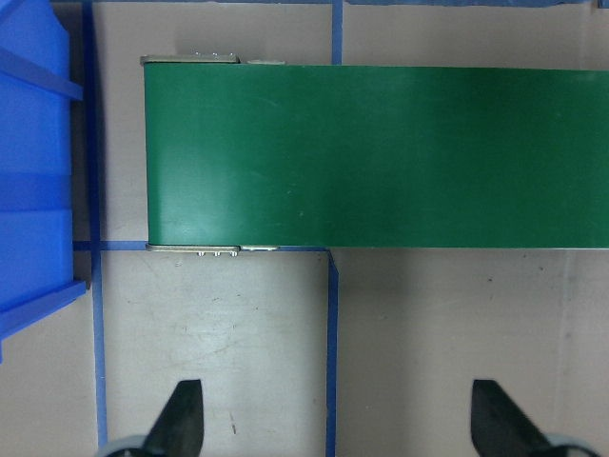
more remote of point 347,159 and point 445,329: point 445,329
depth of point 424,377: 46 cm
point 337,292 depth (from camera): 45 cm
